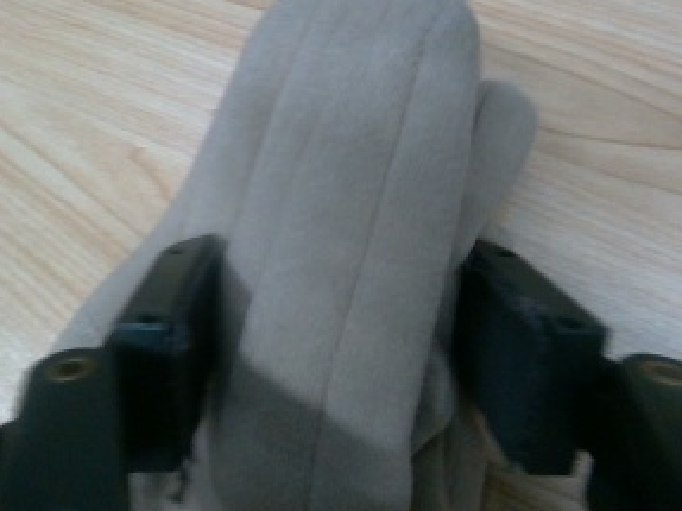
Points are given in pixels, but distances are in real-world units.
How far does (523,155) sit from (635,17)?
0.051 metres

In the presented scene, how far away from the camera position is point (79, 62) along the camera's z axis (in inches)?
5.67

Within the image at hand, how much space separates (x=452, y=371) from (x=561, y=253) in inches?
1.70

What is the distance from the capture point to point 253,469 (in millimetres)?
75

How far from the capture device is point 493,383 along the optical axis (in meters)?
0.082

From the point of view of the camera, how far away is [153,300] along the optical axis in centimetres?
7.3

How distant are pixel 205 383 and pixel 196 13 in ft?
0.371

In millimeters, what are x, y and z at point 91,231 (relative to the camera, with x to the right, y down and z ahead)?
(-65, -6, 128)

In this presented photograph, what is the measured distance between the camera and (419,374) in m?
0.079

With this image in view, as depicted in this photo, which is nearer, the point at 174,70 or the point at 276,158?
the point at 276,158

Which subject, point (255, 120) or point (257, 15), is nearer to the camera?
point (255, 120)

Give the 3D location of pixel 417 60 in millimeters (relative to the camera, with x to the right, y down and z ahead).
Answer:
(13, -33, 90)

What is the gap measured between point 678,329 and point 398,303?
65 millimetres

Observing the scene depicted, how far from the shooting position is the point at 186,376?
0.071 m

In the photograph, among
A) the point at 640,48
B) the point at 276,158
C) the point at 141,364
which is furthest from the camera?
the point at 640,48

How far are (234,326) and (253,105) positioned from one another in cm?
4.3

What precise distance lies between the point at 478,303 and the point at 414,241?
0.048 ft

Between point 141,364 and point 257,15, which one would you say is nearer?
point 141,364

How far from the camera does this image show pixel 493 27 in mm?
134

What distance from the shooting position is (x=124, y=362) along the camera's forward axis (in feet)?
0.222

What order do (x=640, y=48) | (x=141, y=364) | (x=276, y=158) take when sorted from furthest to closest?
1. (x=640, y=48)
2. (x=276, y=158)
3. (x=141, y=364)

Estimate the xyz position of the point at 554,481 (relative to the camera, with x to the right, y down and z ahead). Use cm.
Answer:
(4.0, 4.3, 10.2)

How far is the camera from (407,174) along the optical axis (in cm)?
8.5
